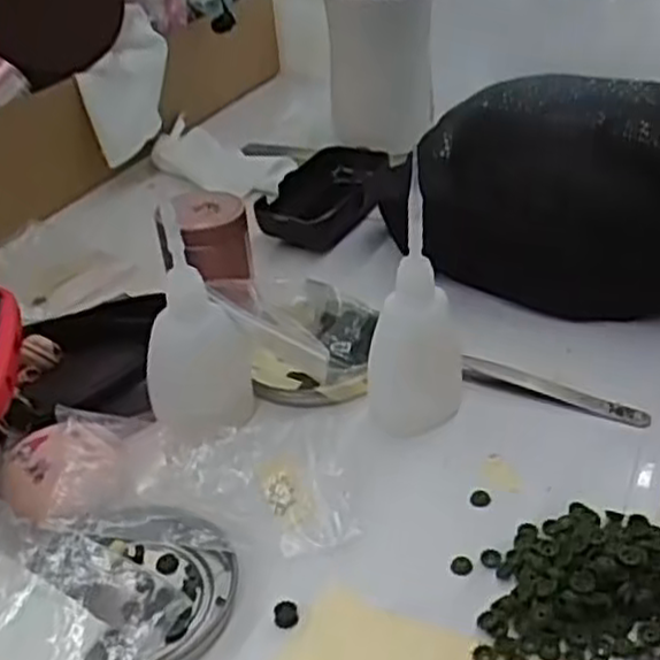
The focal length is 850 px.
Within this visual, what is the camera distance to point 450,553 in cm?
32.6

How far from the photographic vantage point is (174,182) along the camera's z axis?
0.627m

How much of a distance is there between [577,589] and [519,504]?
5.6 centimetres

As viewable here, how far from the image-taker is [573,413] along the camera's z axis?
1.282ft

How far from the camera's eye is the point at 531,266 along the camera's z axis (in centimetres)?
46.1

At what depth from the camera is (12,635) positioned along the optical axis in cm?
27.7

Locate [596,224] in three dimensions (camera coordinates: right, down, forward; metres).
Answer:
(0.137, -0.054, 0.429)

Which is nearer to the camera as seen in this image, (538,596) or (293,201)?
(538,596)

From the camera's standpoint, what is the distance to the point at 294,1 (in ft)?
2.714

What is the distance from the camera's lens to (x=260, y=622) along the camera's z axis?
307mm

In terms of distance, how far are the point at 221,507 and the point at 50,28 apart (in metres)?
0.389

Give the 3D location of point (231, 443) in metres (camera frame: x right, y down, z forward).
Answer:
(-0.043, 0.050, 0.381)

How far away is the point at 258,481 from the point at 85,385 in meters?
0.107

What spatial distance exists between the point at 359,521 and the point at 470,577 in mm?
50

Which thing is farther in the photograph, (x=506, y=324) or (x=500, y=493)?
(x=506, y=324)

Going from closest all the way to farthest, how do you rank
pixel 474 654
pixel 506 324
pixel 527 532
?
pixel 474 654, pixel 527 532, pixel 506 324

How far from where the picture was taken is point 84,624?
280mm

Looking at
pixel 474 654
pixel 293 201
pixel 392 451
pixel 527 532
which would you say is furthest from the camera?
pixel 293 201

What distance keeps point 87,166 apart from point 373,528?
369mm

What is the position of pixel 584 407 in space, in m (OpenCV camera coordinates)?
(0.120, 0.037, 0.390)

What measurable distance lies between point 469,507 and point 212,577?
0.107 m

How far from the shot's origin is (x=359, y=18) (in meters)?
0.614

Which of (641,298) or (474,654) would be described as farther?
(641,298)
